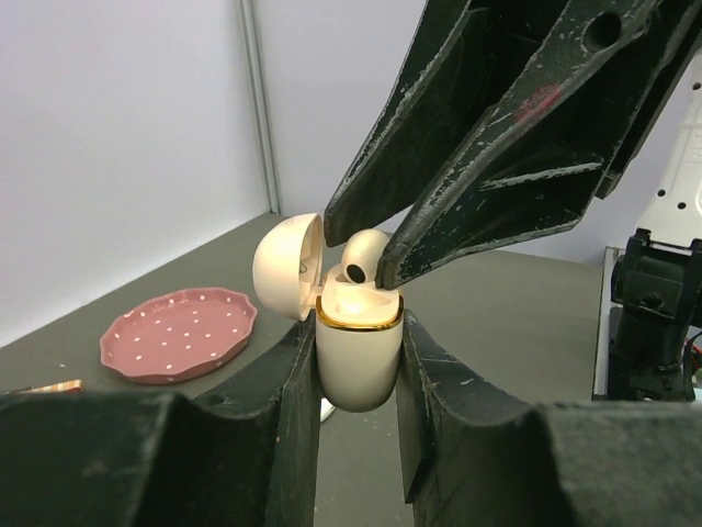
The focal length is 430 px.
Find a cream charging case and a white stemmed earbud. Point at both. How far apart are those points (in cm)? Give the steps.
Cream charging case: pixel (359, 317), depth ≈ 10.2 cm
White stemmed earbud: pixel (364, 249), depth ≈ 12.2 cm
Gap across the image ≈ 1.7 cm
Depth gap = 12.2 - 10.2 = 2.0 cm
Distance = sqrt(gap across the image^2 + depth gap^2) = sqrt(1.7^2 + 2.0^2) = 2.6 cm
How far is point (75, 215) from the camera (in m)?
0.659
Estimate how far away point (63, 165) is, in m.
0.632
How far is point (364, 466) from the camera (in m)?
0.385
